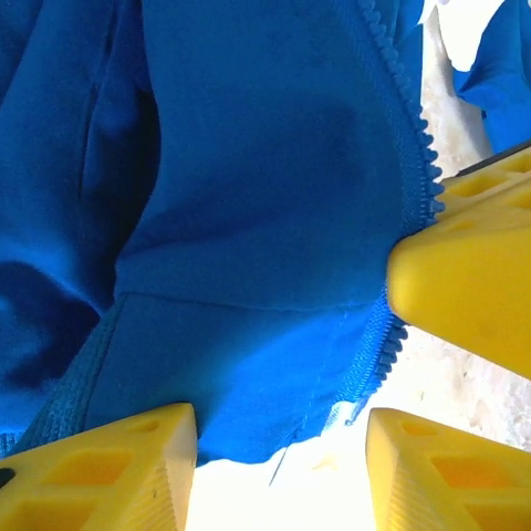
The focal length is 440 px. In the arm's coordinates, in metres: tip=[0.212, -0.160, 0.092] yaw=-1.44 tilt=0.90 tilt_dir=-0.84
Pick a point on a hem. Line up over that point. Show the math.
Hem: at (252, 398)
Going straight down, the gripper lands at: (243, 414)
Error right in the image ≈ 0.002 m
Error up in the image ≈ 0.004 m
Image right, in the arm's axes = (cos(yaw), sin(yaw)) = (cos(-1.44), sin(-1.44)) = (0.130, -0.991)
Image up, in the arm's axes = (-sin(yaw), cos(yaw)) = (0.991, 0.130)
Move = error right * image right + error up * image up = 0.002 * (0.130, -0.991) + 0.004 * (0.991, 0.130) = (0.004, -0.001) m
Target = tip + move = (0.212, -0.160) + (0.004, -0.001) = (0.216, -0.161) m
Distance to move = sqrt(0.004^2 + (-0.001)^2) = 0.004 m
Lined up already (within 0.02 m)? 0.004 < 0.02, so yes
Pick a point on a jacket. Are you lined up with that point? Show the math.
Jacket: at (241, 199)
Going straight down, the gripper lands at: (243, 414)
Error right in the image ≈ -0.004 m
Error up in the image ≈ 0.050 m
Image right, in the arm's axes = (cos(yaw), sin(yaw)) = (cos(-1.44), sin(-1.44)) = (0.130, -0.991)
Image up, in the arm's axes = (-sin(yaw), cos(yaw)) = (0.991, 0.130)
Move = error right * image right + error up * image up = -0.004 * (0.130, -0.991) + 0.050 * (0.991, 0.130) = (0.049, 0.010) m
Target = tip + move = (0.212, -0.160) + (0.049, 0.010) = (0.261, -0.150) m
Distance to move = sqrt(0.049^2 + 0.010^2) = 0.050 m
Lined up (within 0.02 m)? 0.050 >= 0.02, so no
